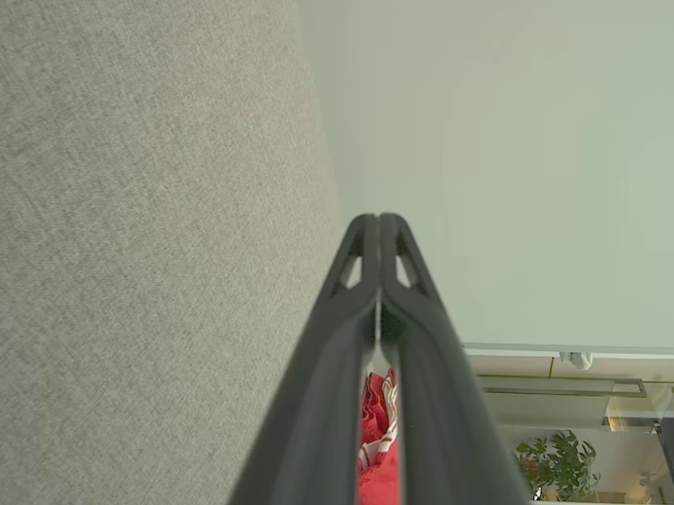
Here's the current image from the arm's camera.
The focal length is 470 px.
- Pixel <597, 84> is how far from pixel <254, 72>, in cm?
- approx. 58.0 cm
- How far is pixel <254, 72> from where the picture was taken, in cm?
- approx. 26.8 cm
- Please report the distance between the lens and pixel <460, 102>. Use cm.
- approx. 69.6 cm
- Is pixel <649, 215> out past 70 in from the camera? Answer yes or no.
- no
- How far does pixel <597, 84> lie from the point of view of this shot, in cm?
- approx. 63.1 cm
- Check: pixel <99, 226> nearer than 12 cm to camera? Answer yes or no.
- no
